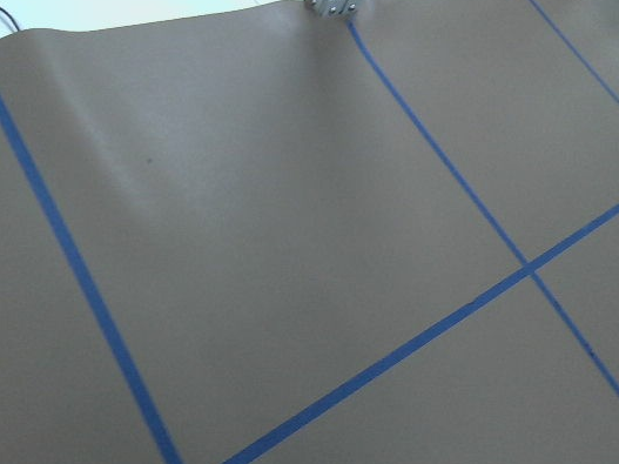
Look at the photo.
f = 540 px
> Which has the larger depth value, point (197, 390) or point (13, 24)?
That would be point (13, 24).
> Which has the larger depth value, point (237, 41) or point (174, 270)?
That would be point (237, 41).
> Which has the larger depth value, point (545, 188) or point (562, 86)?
That would be point (562, 86).
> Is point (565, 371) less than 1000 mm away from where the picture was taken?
Yes.
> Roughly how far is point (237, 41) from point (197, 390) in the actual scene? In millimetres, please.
Approximately 370 mm.
